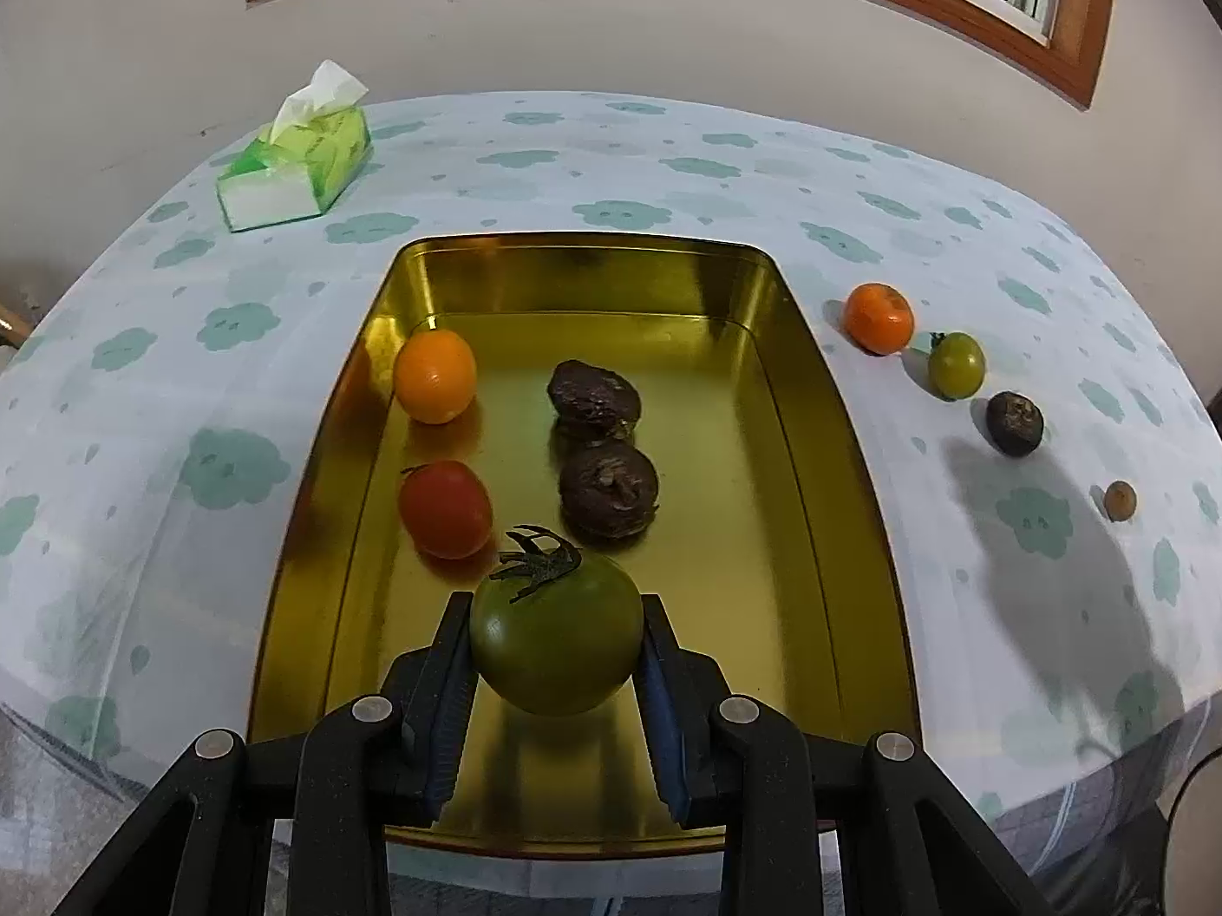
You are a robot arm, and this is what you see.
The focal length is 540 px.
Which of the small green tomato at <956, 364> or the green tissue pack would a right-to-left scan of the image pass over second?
The green tissue pack.
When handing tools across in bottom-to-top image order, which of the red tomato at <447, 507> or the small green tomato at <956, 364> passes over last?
The small green tomato.
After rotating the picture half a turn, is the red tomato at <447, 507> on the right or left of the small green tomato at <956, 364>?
Right.
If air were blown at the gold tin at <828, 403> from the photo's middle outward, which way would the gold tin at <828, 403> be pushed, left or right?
Right.
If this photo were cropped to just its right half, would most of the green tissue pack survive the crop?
No.
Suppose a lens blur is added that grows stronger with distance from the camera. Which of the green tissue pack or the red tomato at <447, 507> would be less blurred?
The red tomato.
